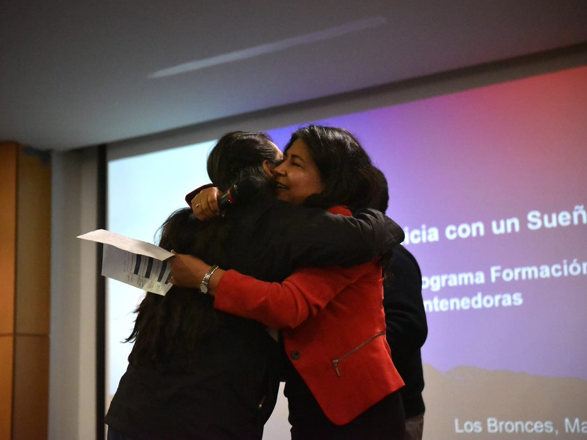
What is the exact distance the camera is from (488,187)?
153 inches

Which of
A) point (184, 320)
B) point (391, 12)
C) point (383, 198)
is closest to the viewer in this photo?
point (184, 320)

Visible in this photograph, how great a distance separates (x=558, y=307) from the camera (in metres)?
3.63

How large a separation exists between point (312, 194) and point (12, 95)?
10.8ft

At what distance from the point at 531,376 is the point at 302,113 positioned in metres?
2.23

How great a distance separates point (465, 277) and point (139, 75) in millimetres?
2304

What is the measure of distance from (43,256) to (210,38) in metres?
2.44

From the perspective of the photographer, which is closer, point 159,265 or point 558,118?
point 159,265

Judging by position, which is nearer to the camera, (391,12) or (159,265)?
(159,265)

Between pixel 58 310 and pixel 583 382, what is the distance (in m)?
3.73

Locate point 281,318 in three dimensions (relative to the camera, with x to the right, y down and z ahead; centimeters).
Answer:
(-2, 19, 124)

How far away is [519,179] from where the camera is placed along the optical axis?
382 cm

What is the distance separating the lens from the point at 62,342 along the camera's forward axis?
5023 mm

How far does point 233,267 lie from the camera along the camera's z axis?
1324mm

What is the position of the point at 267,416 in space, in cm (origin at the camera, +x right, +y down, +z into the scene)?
(-5, 41, 135)

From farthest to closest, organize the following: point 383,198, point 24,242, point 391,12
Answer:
point 24,242 → point 391,12 → point 383,198

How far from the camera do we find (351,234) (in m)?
1.29

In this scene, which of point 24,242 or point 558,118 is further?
point 24,242

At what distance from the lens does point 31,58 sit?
363 centimetres

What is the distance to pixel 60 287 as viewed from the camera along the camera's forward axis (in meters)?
5.09

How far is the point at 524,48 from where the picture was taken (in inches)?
149

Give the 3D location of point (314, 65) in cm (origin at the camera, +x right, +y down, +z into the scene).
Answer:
(13, -93, 389)

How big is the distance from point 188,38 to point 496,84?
6.18ft
